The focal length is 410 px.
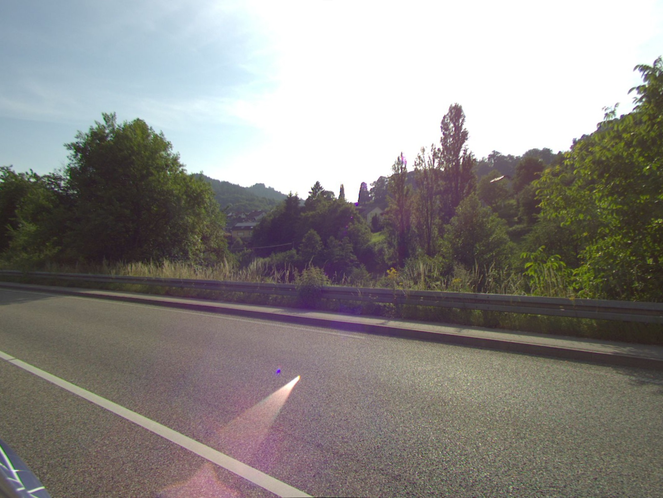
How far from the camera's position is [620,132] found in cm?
730

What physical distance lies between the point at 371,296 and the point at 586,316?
14.0ft

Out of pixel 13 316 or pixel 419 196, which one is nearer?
pixel 13 316

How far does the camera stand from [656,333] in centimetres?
607

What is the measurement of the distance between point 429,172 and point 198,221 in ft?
191

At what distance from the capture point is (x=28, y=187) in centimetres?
3718

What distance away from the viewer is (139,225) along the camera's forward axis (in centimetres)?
2174

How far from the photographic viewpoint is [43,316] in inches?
428

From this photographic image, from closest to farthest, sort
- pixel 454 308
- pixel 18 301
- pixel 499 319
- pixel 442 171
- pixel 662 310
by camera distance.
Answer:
1. pixel 662 310
2. pixel 499 319
3. pixel 454 308
4. pixel 18 301
5. pixel 442 171

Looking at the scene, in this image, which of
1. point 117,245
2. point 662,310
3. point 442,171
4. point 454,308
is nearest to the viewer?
point 662,310

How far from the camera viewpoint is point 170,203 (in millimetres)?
21530

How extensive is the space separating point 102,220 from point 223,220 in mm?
14398

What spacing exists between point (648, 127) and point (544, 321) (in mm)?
3499

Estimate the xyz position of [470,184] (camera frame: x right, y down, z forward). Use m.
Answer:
(23.45, -10.61, 69.88)

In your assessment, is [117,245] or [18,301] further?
[117,245]

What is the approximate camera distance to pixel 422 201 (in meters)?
74.4

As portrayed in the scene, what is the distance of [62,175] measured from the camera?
83.3 ft

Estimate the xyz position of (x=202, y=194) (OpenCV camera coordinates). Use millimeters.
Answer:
(-7549, -3128, 24163)

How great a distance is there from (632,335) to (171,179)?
21.1 meters

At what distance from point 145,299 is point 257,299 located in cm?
463

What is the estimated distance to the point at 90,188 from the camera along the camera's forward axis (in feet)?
74.2

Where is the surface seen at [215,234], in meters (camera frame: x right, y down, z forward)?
(-9.62, -1.20, 34.32)

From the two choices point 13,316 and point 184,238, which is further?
point 184,238
